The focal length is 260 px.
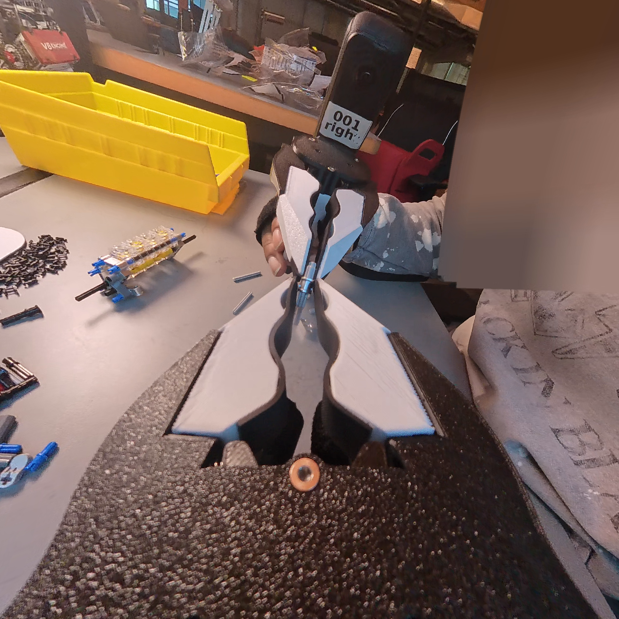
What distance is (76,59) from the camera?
45.3 centimetres

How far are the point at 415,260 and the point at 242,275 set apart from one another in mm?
248

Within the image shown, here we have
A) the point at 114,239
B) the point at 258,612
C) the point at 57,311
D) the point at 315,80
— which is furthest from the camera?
the point at 315,80

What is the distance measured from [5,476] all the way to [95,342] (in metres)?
0.097

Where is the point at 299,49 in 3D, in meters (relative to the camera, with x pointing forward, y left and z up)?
(0.560, 0.022, 0.560)

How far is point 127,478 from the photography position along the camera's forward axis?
55 millimetres

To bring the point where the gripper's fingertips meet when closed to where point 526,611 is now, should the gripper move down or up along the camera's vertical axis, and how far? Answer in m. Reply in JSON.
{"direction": "down", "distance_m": 0.058}

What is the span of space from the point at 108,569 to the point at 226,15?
132.1cm

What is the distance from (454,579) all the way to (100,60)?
2.639 feet

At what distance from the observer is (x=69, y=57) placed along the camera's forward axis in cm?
44.5

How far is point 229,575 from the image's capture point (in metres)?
0.040

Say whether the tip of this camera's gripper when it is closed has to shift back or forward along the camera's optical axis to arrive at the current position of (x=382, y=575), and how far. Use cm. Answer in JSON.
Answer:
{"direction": "back", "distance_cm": 11.3}

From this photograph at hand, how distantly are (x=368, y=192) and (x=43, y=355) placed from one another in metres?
0.285

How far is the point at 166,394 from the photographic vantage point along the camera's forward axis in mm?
72

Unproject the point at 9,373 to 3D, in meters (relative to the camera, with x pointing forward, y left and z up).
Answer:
(0.177, 0.205, -0.044)

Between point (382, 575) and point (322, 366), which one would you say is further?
point (322, 366)

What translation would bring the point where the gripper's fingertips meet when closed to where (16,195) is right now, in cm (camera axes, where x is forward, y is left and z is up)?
(17.0, 36.4, 12.7)

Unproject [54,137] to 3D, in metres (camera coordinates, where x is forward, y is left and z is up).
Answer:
(0.343, 0.338, 0.228)

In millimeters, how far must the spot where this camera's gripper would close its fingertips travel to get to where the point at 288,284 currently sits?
27

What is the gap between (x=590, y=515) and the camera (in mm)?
179

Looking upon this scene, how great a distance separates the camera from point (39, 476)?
0.484 feet

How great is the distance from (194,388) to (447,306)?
19.28 inches

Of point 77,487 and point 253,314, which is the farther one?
point 77,487

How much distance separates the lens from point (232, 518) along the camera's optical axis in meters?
0.046

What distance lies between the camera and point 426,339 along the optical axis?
0.334m

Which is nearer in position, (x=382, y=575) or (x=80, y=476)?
(x=382, y=575)

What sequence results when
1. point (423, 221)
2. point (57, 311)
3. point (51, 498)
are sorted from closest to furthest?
point (51, 498), point (57, 311), point (423, 221)
